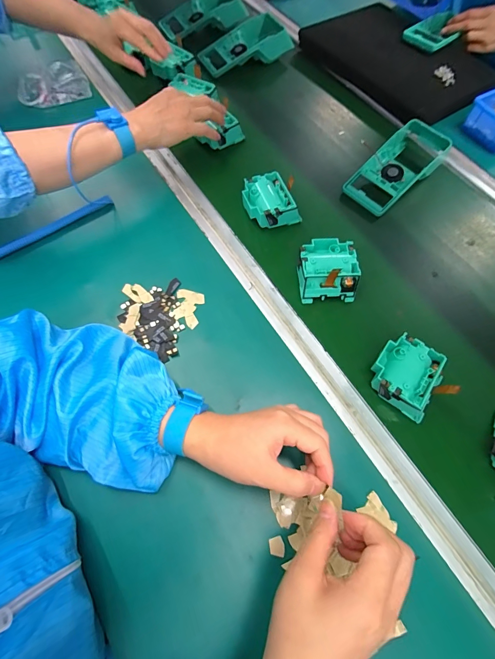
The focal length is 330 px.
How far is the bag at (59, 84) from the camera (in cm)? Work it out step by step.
Opposite edges: (17, 96), (88, 78)
True size: about 13.2 cm
Size in pixels = sqrt((88 - 17)^2 + (96 - 78)^2) = 73 px
Depth = focal length * true size / size in pixels = 330 * 13.2 / 73 = 59.7 cm
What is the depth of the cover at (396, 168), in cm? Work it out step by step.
Opposite edges: (435, 129), (359, 205)
True size: about 17.4 cm
Size in pixels = sqrt((435 - 359)^2 + (205 - 129)^2) = 107 px
Depth = focal length * true size / size in pixels = 330 * 17.4 / 107 = 53.7 cm
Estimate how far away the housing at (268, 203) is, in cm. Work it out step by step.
Opposite edges: (259, 174), (277, 227)
True size: about 8.4 cm
Size in pixels = sqrt((277 - 259)^2 + (227 - 174)^2) = 56 px
Depth = focal length * true size / size in pixels = 330 * 8.4 / 56 = 49.5 cm
